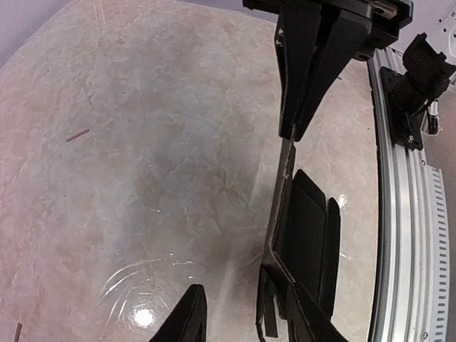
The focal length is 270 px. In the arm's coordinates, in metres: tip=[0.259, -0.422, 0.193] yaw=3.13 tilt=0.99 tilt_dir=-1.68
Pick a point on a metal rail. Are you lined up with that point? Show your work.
Metal rail: at (410, 309)
Going straight down, the gripper lands at: (219, 299)
Error right in the image ~ 0.249 m
Error up in the image ~ -0.040 m
Image right, in the arm's axes = (cos(yaw), sin(yaw)) = (cos(3.13), sin(3.13)) = (-1.000, 0.012)
Image up, in the arm's axes = (-sin(yaw), cos(yaw)) = (-0.012, -1.000)
Move = error right * image right + error up * image up = 0.249 * (-1.000, 0.012) + (-0.040) * (-0.012, -1.000) = (-0.249, 0.043) m
Goal = tip + move = (0.259, -0.422) + (-0.249, 0.043) = (0.010, -0.379) m
Distance to move = sqrt((-0.249)**2 + 0.043**2) = 0.253 m
Lined up (within 0.02 m)? 0.253 >= 0.02, so no
